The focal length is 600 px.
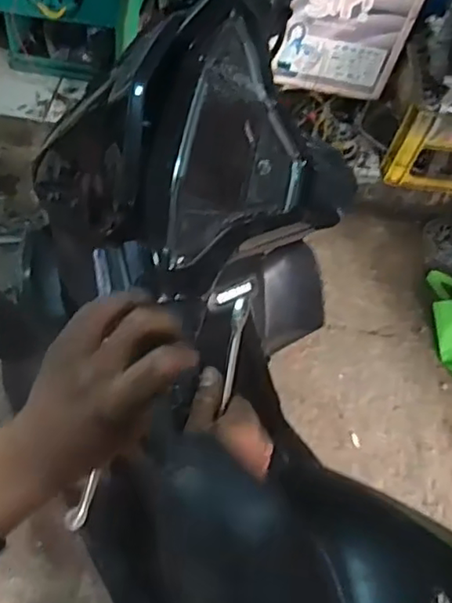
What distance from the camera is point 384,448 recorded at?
1.51 meters

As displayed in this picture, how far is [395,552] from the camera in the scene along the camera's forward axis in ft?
2.05

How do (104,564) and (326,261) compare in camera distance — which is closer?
(104,564)

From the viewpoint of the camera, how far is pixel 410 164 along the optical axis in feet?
5.62

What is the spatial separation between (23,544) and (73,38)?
1432 mm

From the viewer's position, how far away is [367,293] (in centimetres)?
171.3

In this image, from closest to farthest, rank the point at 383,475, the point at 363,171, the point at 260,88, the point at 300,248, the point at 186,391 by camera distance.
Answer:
the point at 186,391 < the point at 260,88 < the point at 300,248 < the point at 383,475 < the point at 363,171

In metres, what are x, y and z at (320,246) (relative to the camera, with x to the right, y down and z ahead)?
(0.264, -0.162, 1.758)

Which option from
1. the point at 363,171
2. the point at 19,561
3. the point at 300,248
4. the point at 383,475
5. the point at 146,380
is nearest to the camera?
the point at 146,380

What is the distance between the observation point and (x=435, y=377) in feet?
5.26

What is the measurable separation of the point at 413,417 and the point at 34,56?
150.6cm

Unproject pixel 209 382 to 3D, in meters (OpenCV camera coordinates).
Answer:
(-0.014, 0.063, 0.480)

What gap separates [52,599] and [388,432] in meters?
0.86

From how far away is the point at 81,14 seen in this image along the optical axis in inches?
63.77

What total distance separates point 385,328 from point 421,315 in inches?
4.17

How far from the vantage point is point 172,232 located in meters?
0.47

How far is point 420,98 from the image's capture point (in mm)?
1628

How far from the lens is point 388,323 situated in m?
1.69

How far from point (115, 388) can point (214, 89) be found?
289mm

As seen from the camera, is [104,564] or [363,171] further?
[363,171]

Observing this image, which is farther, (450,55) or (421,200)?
(421,200)

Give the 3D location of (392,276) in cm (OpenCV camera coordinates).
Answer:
(45.7, -7.5, 173.7)

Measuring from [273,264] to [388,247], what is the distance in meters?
0.90
